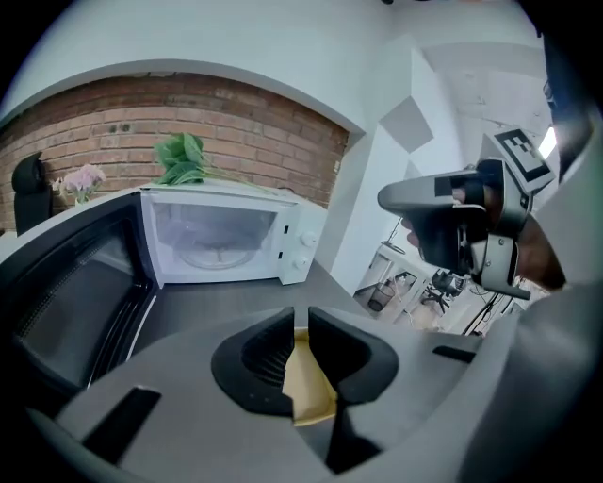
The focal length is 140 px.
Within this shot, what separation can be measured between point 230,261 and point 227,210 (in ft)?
0.76

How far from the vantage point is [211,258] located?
370 millimetres

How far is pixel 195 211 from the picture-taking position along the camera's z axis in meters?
0.45

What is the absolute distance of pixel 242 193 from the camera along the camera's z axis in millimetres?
276

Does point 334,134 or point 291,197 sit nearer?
point 291,197

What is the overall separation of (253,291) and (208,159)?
1.750 ft

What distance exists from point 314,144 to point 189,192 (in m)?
0.64

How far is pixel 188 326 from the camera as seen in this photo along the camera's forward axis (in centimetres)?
21.9

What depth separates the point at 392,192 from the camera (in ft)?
0.42

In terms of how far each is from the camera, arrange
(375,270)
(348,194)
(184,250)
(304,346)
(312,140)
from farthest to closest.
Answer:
(375,270)
(348,194)
(312,140)
(184,250)
(304,346)

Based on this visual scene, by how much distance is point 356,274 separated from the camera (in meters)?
0.99

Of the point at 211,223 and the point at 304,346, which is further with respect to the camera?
the point at 211,223

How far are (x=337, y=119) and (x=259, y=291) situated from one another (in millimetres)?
790

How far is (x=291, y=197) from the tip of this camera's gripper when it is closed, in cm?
31.3

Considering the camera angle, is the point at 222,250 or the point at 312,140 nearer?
the point at 222,250

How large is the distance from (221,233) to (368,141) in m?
0.80

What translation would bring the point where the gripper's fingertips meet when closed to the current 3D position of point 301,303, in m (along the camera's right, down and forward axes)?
(-0.004, 0.126, 0.265)

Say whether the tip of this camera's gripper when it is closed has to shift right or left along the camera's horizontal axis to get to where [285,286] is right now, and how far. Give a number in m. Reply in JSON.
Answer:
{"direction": "left", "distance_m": 0.053}

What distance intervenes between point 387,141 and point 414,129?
187 mm

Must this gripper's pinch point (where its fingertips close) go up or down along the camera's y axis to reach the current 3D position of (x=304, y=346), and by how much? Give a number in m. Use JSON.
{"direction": "down", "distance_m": 0.165}

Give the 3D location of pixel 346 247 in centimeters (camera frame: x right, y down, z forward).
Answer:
(26.8, 4.9, 79.2)

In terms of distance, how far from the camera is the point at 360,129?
576mm

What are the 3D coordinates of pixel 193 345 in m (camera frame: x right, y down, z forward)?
(-0.199, 0.200, 0.191)

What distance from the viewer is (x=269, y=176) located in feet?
2.05

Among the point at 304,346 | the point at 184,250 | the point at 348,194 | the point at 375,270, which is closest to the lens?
the point at 304,346

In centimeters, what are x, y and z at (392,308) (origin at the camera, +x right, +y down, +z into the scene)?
(110.8, 82.4, 142.1)

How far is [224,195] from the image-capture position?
0.26m
